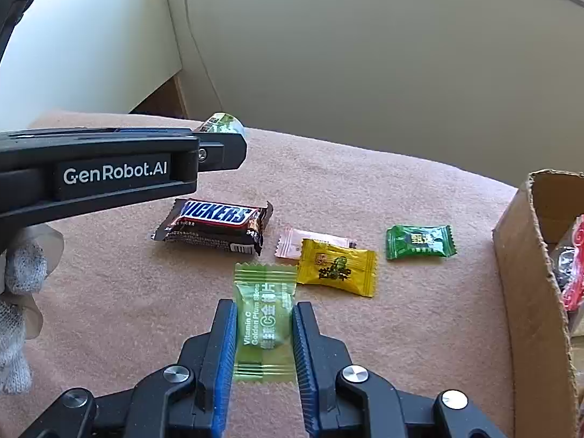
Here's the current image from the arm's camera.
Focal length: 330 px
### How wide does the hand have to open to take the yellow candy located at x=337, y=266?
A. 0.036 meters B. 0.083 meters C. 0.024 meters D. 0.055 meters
C

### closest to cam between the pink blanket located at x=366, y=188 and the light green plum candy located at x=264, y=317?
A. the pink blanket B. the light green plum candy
B

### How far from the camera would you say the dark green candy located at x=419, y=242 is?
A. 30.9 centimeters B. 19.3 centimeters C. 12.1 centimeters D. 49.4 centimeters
B

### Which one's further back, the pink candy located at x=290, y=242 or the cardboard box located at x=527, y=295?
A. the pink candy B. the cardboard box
A

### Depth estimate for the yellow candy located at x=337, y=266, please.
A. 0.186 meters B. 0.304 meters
A

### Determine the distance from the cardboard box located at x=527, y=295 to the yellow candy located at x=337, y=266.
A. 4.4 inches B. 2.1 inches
A

